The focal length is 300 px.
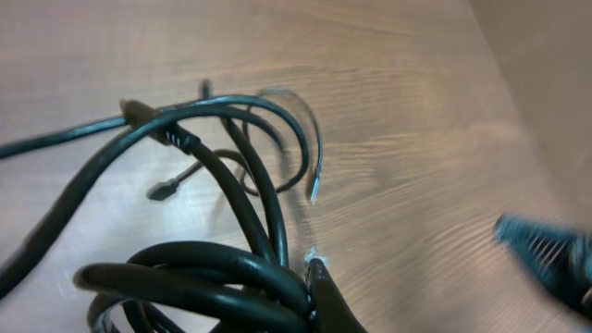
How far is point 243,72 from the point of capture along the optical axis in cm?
38.6

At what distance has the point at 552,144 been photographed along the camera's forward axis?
0.687 metres

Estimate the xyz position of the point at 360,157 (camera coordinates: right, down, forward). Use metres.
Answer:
(0.091, -0.013, 0.433)

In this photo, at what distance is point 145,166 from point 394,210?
327mm

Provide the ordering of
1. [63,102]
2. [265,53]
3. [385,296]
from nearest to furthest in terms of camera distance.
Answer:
[63,102]
[385,296]
[265,53]

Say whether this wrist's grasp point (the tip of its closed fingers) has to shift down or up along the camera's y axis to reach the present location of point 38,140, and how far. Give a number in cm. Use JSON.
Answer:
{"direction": "up", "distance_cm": 5.7}

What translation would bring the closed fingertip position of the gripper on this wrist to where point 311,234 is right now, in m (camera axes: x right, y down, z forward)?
(0.018, 0.047, 0.264)

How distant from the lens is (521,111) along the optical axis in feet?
2.386

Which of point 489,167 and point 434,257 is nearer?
point 434,257

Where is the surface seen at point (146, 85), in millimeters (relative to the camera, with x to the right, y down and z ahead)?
(-162, -88, 322)

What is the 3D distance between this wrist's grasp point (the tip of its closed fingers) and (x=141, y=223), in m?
0.235

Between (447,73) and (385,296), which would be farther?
(447,73)

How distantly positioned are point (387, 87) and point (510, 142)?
0.356m

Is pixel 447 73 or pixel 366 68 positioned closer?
pixel 366 68

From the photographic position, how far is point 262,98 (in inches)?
14.99

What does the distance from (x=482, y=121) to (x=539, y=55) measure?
235 millimetres

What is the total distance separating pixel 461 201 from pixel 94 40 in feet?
1.852

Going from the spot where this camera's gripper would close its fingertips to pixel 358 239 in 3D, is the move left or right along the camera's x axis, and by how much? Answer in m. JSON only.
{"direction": "right", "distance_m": 0.080}

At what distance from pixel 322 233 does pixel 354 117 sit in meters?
0.188

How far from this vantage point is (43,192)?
25.2cm

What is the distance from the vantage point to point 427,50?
0.616 metres

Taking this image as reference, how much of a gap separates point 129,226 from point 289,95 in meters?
0.247

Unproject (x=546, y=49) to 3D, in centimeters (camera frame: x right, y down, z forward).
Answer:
(56.1, -26.4, 67.0)

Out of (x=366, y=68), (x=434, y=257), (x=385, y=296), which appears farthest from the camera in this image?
(x=366, y=68)

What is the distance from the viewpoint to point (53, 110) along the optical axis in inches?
10.80

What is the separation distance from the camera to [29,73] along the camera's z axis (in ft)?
0.900

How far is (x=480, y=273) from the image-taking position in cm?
47.7
